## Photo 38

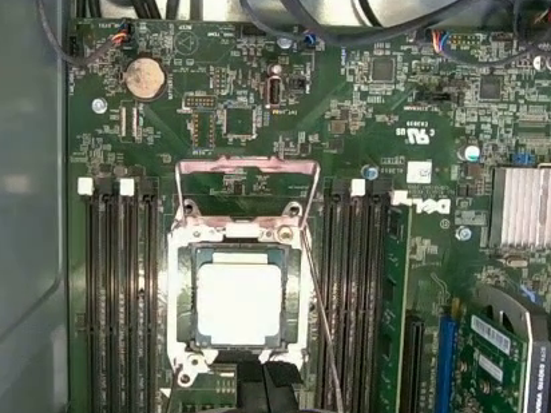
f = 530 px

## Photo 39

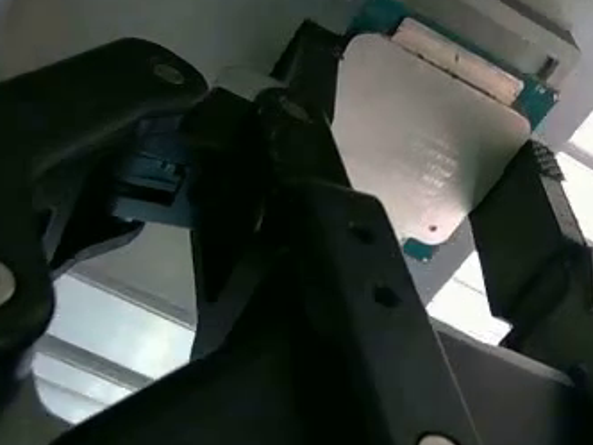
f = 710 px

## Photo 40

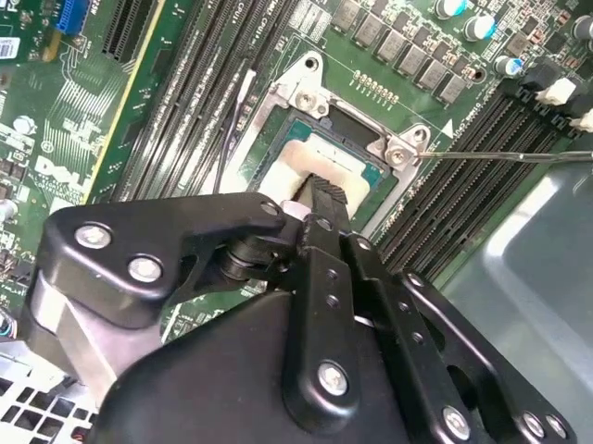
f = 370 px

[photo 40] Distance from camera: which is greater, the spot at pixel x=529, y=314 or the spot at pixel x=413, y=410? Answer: That would be the spot at pixel x=529, y=314.
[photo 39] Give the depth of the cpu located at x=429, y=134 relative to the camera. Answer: Approximately 5.7 inches.
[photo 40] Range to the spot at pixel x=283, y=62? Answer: Looks like 5.8 inches.
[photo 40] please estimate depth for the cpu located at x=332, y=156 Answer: Maybe 6.3 inches.
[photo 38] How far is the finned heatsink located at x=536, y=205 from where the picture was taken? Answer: 11.5 inches, roughly.
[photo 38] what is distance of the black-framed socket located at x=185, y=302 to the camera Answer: The depth is 11.2 inches.
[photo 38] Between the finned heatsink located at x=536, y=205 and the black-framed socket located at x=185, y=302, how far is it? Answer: Estimated: 7.7 inches.
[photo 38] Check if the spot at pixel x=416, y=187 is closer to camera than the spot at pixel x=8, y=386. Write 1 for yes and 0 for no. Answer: 0
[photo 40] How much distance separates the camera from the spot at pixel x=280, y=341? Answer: I'd estimate 3.0 inches.
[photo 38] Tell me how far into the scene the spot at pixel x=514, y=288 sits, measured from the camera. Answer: Its depth is about 12.1 inches.
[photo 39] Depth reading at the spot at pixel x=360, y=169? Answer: Depth: 5.9 inches.
